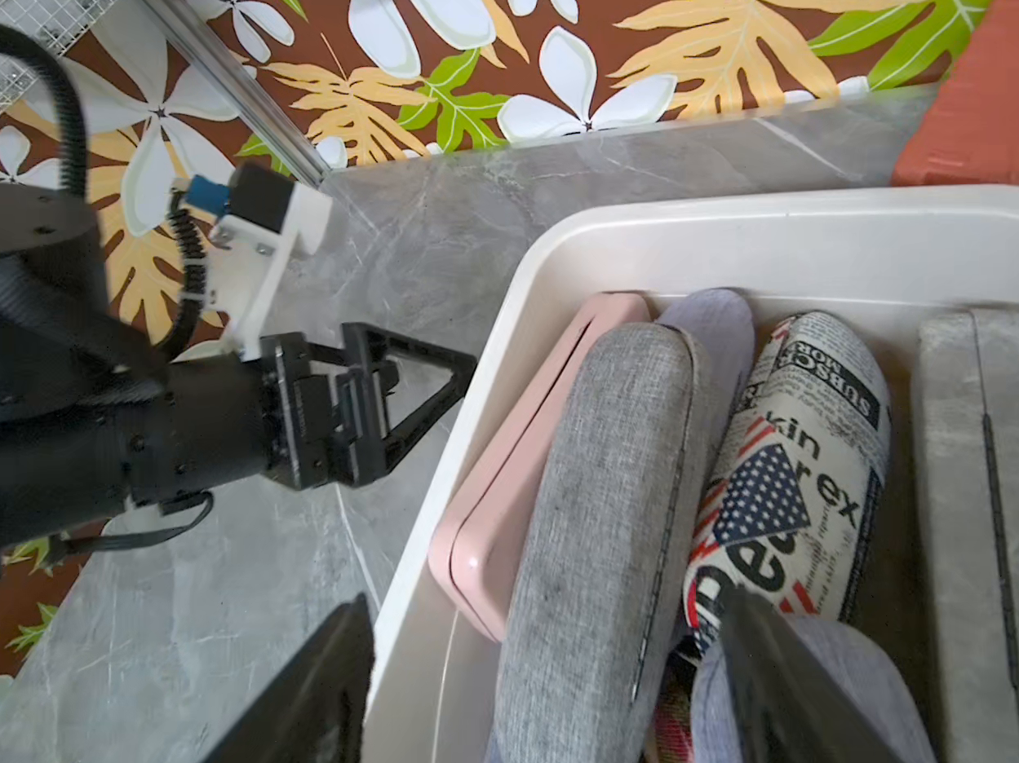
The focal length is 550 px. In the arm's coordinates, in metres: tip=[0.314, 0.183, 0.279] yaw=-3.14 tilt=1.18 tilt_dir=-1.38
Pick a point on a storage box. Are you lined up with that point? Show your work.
Storage box: at (875, 254)
Spot straight below the gripper: (698, 714)
Gap right in the image ≈ 0.104 m
Gap up in the image ≈ 0.143 m
Image right, in the arm's axes = (cos(yaw), sin(yaw)) = (cos(-3.14), sin(-3.14)) = (-1.000, -0.002)
Image up, in the arm's axes = (-sin(yaw), cos(yaw)) = (0.002, -1.000)
Move = gap right × image right + gap up × image up = 0.104 × (-1.000, -0.002) + 0.143 × (0.002, -1.000) = (-0.104, -0.143) m
Target = tip + move = (0.314, 0.183) + (-0.104, -0.143) = (0.210, 0.040) m
Length of the move = √((-0.104)² + (-0.143)²) = 0.177 m
Lined up (within 0.02 m)? 0.177 ≥ 0.02, so no
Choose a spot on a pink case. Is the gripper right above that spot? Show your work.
Pink case: at (479, 540)
Spot straight below the gripper: (698, 714)
Gap right in the image ≈ -0.063 m
Gap up in the image ≈ 0.049 m
Image right, in the arm's axes = (cos(yaw), sin(yaw)) = (cos(-3.14), sin(-3.14)) = (-1.000, -0.002)
Image up, in the arm's axes = (-sin(yaw), cos(yaw)) = (0.002, -1.000)
Move = gap right × image right + gap up × image up = -0.063 × (-1.000, -0.002) + 0.049 × (0.002, -1.000) = (0.063, -0.049) m
Target = tip + move = (0.314, 0.183) + (0.063, -0.049) = (0.377, 0.134) m
Length of the move = √(0.063² + (-0.049)²) = 0.080 m
Lined up (within 0.02 m)? 0.080 ≥ 0.02, so no
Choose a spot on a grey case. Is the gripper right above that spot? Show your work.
Grey case: at (1012, 649)
Spot straight below the gripper: (698, 714)
Gap right in the image ≈ 0.093 m
Gap up in the image ≈ 0.011 m
Image right, in the arm's axes = (cos(yaw), sin(yaw)) = (cos(-3.14), sin(-3.14)) = (-1.000, -0.002)
Image up, in the arm's axes = (-sin(yaw), cos(yaw)) = (0.002, -1.000)
Move = gap right × image right + gap up × image up = 0.093 × (-1.000, -0.002) + 0.011 × (0.002, -1.000) = (-0.093, -0.011) m
Target = tip + move = (0.314, 0.183) + (-0.093, -0.011) = (0.221, 0.172) m
Length of the move = √((-0.093)² + (-0.011)²) = 0.094 m
Lined up (within 0.02 m)? 0.094 ≥ 0.02, so no
